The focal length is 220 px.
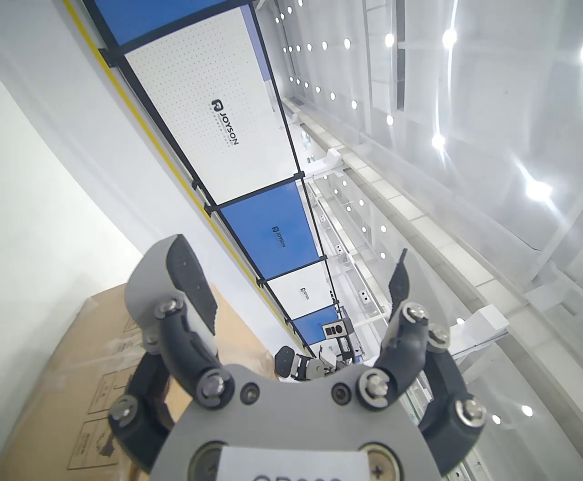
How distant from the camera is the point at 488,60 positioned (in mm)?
4480

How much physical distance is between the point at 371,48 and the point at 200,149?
8.78 m

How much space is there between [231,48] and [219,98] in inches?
14.52

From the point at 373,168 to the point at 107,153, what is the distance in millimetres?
9807

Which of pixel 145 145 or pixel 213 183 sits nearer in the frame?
pixel 145 145

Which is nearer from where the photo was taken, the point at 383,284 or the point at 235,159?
the point at 235,159

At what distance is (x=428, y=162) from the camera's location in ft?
23.61

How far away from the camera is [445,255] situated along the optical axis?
673.6 centimetres

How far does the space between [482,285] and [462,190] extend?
286.4 cm

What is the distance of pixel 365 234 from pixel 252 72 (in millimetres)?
9181

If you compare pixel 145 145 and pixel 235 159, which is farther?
pixel 235 159

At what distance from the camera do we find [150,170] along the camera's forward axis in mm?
1615

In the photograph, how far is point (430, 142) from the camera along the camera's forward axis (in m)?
6.87

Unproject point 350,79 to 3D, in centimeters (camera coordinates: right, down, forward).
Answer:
(221.7, -676.9, 885.3)

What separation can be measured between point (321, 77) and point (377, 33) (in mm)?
3872

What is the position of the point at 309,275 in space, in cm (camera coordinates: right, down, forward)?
(21.0, 55.7, 349.7)

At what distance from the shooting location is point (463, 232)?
6764mm

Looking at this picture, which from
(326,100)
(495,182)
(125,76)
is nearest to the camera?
(125,76)

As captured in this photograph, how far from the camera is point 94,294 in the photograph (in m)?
0.30

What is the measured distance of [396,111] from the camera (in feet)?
24.90

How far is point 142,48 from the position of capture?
58.21 inches

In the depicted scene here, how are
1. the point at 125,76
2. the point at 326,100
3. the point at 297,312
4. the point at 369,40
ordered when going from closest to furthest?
the point at 125,76, the point at 297,312, the point at 369,40, the point at 326,100

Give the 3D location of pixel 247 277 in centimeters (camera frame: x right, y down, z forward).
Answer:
(-66.9, 50.3, 294.9)
